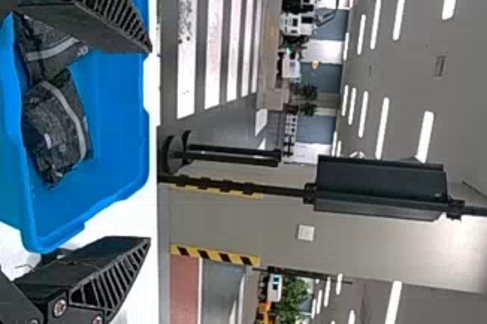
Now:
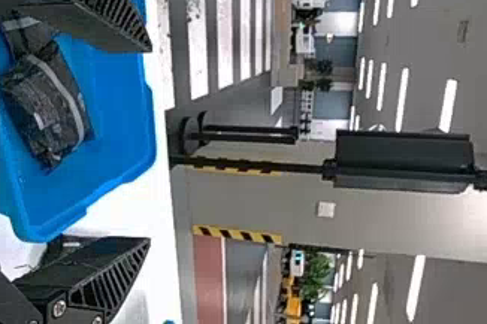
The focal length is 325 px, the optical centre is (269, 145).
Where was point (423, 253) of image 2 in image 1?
[399, 279]
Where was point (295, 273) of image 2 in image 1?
[272, 299]
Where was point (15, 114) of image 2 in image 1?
[28, 134]
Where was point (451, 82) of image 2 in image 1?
[428, 114]
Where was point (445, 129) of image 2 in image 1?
[422, 158]
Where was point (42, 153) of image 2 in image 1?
[46, 169]
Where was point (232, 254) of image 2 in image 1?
[209, 276]
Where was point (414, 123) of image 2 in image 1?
[393, 151]
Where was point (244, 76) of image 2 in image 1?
[230, 98]
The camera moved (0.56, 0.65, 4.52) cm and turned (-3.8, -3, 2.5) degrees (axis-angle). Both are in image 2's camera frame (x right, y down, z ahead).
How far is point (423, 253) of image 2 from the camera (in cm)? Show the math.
Same point in image 1: (399, 279)
Lens distortion: small
Without the rotation = (399, 279) rotated by (3.8, 3, -2.5) degrees = (421, 251)
Disparity in x = 421 - 423 = -2 px, too small to triangulate
Depth by eye ≈ 258.5 cm
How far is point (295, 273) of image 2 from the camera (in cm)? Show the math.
Same point in image 1: (272, 299)
Lens distortion: small
Without the rotation = (272, 299) rotated by (3.8, 3, -2.5) degrees = (295, 273)
Disparity in x = 295 - 295 = 0 px, too small to triangulate
Depth by eye ≈ 947.3 cm
